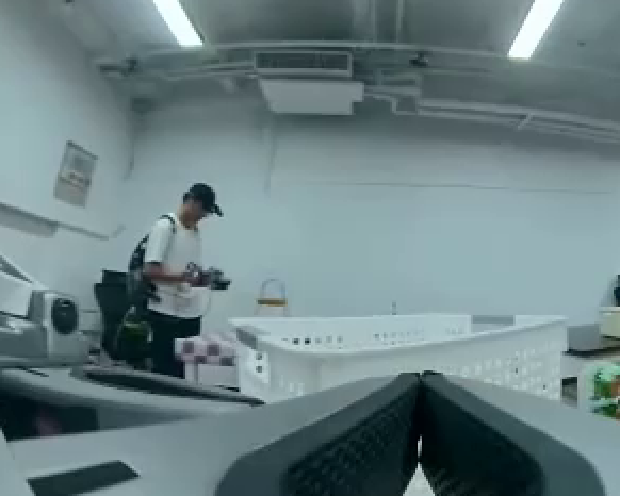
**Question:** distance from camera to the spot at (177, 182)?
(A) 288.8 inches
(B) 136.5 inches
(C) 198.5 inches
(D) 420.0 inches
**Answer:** (B)

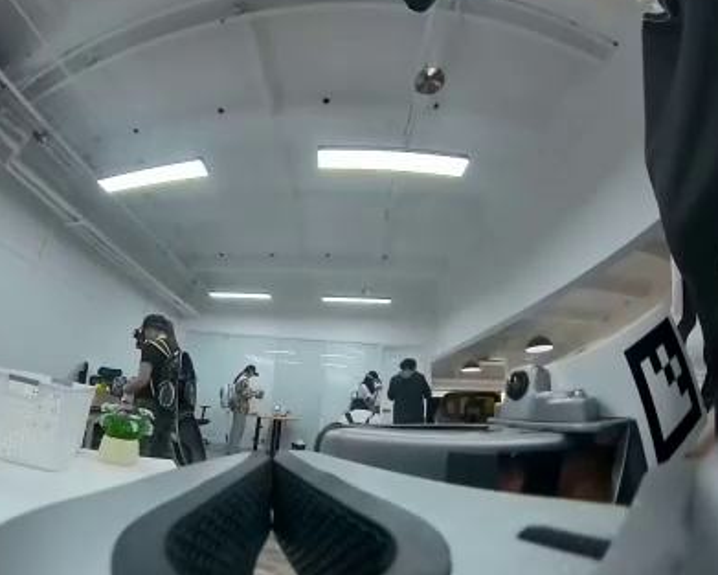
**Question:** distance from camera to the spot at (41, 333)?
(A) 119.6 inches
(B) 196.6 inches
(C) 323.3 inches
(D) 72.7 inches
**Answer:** (D)

